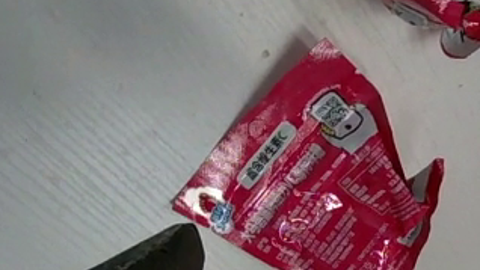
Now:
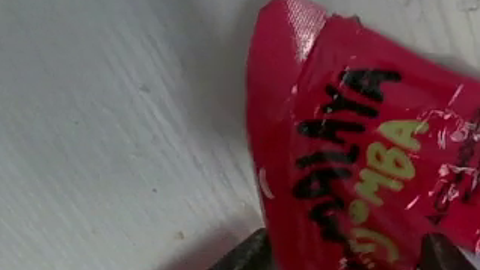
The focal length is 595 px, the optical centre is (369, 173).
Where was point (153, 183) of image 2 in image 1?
[240, 7]
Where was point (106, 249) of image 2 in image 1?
[214, 81]
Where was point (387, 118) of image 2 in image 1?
out of view
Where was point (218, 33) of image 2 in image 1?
out of view
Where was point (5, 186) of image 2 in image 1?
[131, 37]
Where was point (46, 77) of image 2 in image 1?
out of view
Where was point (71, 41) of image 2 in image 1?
out of view
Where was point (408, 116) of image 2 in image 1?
out of view
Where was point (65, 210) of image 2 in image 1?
[179, 49]
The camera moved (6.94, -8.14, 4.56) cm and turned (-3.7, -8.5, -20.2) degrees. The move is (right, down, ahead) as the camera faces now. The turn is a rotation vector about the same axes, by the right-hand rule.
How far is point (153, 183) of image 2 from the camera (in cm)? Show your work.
Same point in image 1: (240, 7)
Lens distortion: small
Without the rotation = (240, 7) rotated by (3.7, 8.5, 20.2) degrees = (399, -51)
Parallax in x = 399 − 153 = 246 px
Pixels from centre = 399 − 369 = 30 px
Depth = (focal length × move right − pixels from centre × move ahead) ÷ parallax = (595 × 6.94 − 30 × 4.56) ÷ 246 = (4129.3 − 136.8) ÷ 246 = 3992.5 ÷ 246 = 16.2 cm
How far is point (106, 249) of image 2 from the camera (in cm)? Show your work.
Same point in image 1: (214, 81)
Lens distortion: small
Without the rotation = (214, 81) rotated by (3.7, 8.5, 20.2) degrees = (349, 12)
Parallax in x = 349 − 106 = 243 px
Pixels from centre = 349 − 369 = -20 px
Depth = (focal length × move right − pixels from centre × move ahead) ÷ parallax = (595 × 6.94 − (-20) × 4.56) ÷ 243 = (4129.3 − (-91.2)) ÷ 243 = 4220.5 ÷ 243 = 17.4 cm
